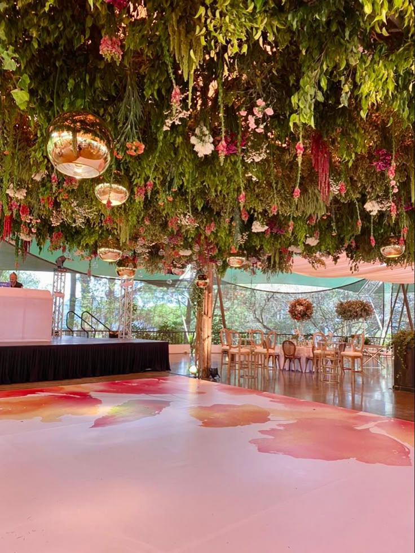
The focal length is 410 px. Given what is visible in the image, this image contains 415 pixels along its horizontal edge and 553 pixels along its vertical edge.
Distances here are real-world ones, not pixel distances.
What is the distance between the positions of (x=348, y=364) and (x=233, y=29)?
12795 millimetres

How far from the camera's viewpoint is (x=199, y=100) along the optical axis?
132 inches

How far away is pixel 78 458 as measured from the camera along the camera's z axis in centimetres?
364

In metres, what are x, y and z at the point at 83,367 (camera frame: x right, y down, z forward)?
(-2.70, 1.98, 8.88)

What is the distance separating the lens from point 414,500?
1.82 feet

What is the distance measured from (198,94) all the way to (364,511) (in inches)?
129

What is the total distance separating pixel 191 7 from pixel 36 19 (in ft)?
2.78

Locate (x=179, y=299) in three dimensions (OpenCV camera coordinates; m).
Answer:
(-1.23, 1.01, 17.58)

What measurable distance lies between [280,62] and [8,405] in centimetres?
565

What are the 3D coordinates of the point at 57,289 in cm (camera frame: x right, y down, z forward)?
(-426, 36, 1159)

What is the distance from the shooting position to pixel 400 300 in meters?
16.3

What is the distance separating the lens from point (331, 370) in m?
10.9

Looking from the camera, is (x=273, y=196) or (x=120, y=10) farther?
(x=273, y=196)

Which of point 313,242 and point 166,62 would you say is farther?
point 313,242

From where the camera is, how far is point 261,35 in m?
2.47

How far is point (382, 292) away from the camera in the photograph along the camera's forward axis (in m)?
16.5

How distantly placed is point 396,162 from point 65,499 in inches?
158

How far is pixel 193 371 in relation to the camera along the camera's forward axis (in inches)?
371

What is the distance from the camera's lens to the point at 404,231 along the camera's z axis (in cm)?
509

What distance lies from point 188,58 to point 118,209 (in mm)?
3253

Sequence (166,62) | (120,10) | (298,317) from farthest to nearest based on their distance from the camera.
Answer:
(298,317)
(166,62)
(120,10)

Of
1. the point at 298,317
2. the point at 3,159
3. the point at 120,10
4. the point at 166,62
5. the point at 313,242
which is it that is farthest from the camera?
the point at 298,317

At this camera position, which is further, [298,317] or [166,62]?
[298,317]
